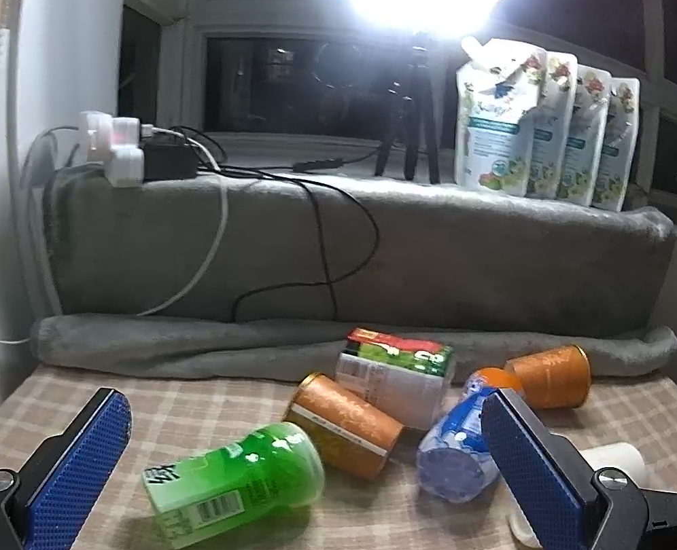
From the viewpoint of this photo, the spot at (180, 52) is 38in away.
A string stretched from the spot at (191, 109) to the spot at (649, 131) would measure 62in.
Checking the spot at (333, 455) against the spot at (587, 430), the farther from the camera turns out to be the spot at (587, 430).
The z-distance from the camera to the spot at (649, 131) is 46in.
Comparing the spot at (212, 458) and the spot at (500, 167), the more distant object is the spot at (500, 167).
